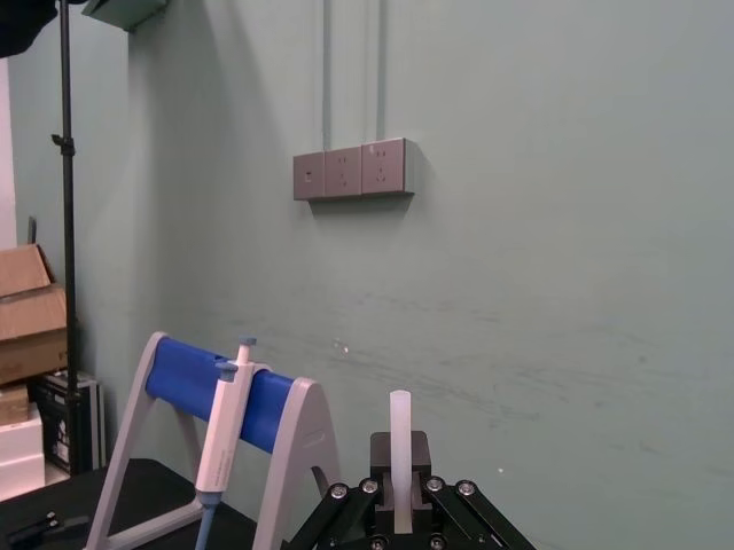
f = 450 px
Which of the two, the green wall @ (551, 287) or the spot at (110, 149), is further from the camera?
the spot at (110, 149)

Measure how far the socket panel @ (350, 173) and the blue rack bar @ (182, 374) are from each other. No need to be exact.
approx. 44 cm

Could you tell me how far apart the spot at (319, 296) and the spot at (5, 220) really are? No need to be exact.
approx. 206 cm

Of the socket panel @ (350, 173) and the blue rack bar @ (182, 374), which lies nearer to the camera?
the blue rack bar

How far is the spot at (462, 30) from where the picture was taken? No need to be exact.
approx. 70 cm

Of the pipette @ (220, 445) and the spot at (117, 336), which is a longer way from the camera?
the spot at (117, 336)

